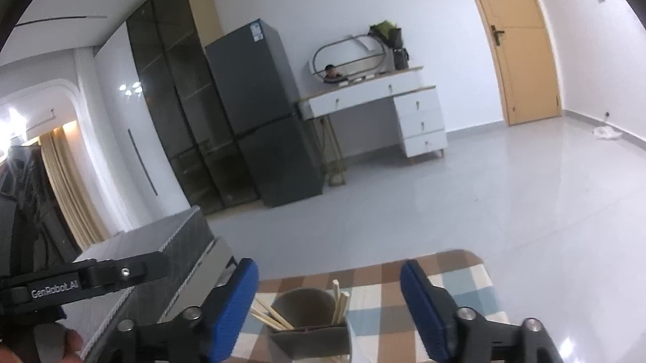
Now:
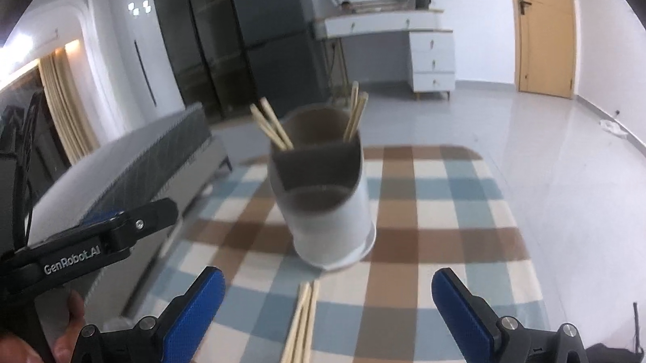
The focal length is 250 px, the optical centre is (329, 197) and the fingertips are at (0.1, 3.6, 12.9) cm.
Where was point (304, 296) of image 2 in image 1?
out of view
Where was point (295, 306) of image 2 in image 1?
out of view
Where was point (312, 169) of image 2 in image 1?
[310, 343]
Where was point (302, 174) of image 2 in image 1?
[300, 349]
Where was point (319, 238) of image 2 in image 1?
out of view
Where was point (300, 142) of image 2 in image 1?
[294, 321]
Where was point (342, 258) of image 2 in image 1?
out of view
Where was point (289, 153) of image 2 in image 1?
[285, 334]
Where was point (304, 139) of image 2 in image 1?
[299, 313]
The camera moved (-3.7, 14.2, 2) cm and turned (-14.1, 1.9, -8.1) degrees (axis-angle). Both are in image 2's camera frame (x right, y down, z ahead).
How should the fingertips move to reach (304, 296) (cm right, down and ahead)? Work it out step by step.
In image 1: out of view, so can't triangulate
Estimated depth ≈ 28.5 cm
Right of the camera ≈ -3.1 cm
Down from the camera ≈ 12.1 cm
Offset = (right, down, depth) - fingertips = (-3.1, 12.1, 28.5) - (0.1, 3.6, 12.9) = (-3.2, 8.5, 15.6) cm
Between the fingers? no
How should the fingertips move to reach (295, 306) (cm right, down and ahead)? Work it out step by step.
In image 1: out of view, so can't triangulate
Estimated depth ≈ 28.1 cm
Right of the camera ≈ -4.2 cm
Down from the camera ≈ 13.3 cm
Offset = (right, down, depth) - fingertips = (-4.2, 13.3, 28.1) - (0.1, 3.6, 12.9) = (-4.3, 9.7, 15.2) cm
Between the fingers? no
